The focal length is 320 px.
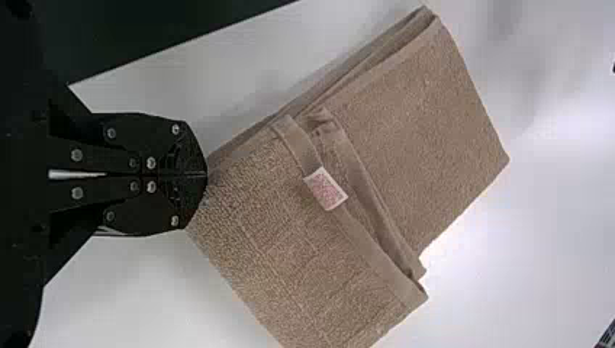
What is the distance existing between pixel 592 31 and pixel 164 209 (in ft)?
1.85

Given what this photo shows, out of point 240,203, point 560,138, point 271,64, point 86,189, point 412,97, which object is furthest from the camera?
point 560,138

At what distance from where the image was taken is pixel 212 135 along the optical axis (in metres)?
0.22

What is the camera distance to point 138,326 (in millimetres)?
207

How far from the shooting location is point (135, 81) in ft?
0.66

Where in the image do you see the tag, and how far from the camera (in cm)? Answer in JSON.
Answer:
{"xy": [327, 190], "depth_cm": 21.8}

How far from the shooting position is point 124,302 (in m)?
0.20

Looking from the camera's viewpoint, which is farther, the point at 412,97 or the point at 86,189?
the point at 412,97

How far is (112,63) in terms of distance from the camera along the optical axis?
0.19 meters

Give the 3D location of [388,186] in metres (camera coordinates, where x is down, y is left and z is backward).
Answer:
(0.011, -0.062, -0.258)

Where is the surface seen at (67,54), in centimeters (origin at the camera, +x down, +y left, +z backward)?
(-7.0, 14.4, -18.4)

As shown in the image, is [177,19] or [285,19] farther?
[285,19]

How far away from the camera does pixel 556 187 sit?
1.336 ft

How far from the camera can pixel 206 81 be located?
0.22 m

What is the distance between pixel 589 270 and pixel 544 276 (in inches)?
4.36

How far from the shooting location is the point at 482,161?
308mm

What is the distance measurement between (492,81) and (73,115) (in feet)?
1.23

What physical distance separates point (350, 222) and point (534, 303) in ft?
1.10
